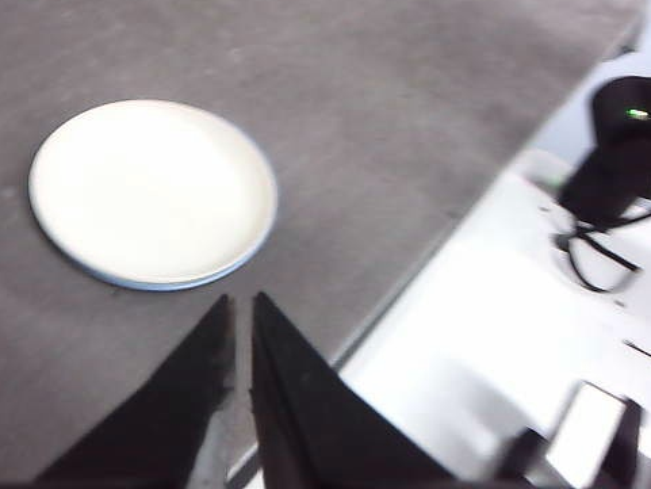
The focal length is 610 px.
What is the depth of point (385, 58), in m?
0.722
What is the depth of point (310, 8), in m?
0.764
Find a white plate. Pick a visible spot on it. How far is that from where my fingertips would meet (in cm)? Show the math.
Where the fingertips would meet: at (249, 312), depth ≈ 12.3 cm
White plate: at (154, 191), depth ≈ 54.4 cm
Forward = object depth - fingertip depth = 54.4 - 12.3 = 42.1 cm
Right of the fingertips ≈ -8.1 cm
Down from the fingertips ≈ -0.6 cm
Total distance = sqrt(forward^2 + right^2 + down^2) = sqrt(42.1^2 + (-8.1)^2 + (-0.6)^2) = 42.9 cm
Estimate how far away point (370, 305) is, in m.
0.509
